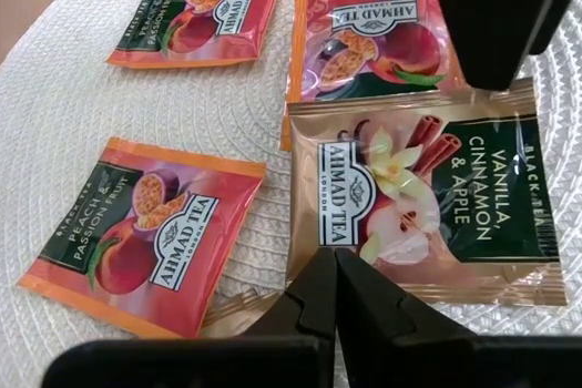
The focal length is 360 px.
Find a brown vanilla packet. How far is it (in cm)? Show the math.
Position in the image: (420, 186)
Endpoints: (291, 218), (547, 191)
Apparent size = sqrt((547 - 291)^2 + (218 - 191)^2) = 257 px
True size: about 7.0 cm
Depth = focal length * true size / apparent size = 360 * 7.0 / 257 = 9.8 cm
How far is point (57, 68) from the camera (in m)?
0.169
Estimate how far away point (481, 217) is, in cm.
9.5
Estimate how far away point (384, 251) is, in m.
0.097
